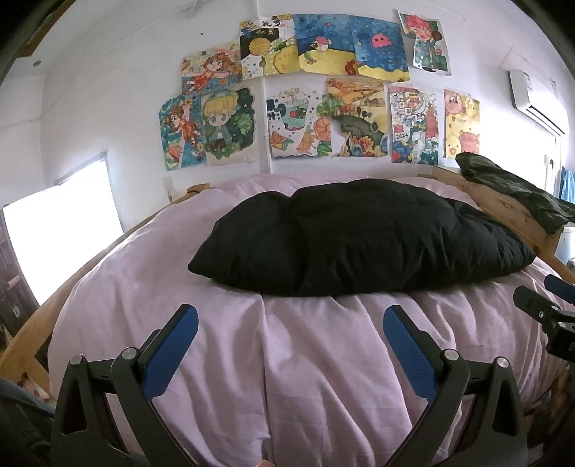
Q1. How far off is pixel (437, 99) from pixel (219, 211) (centimeters)?
A1. around 108.1 cm

Q2. in the picture how much farther away pixel (437, 99) is than pixel (382, 289)
(Unit: centimeters)
A2. around 45.3 cm

Q3. Seen from the camera, which is farther off, pixel (283, 226) or pixel (199, 172)?
A3. pixel (199, 172)

Q4. What distance separates pixel (219, 211) from the camera (centimeters)?
A4. around 49.7 cm

Q5. What distance separates pixel (320, 168) from the camera (centimeters)?
A5. around 91.6 cm

Q6. Could you estimate how far pixel (151, 151) is from the camera (centimeters)?
A6. around 91.4 cm

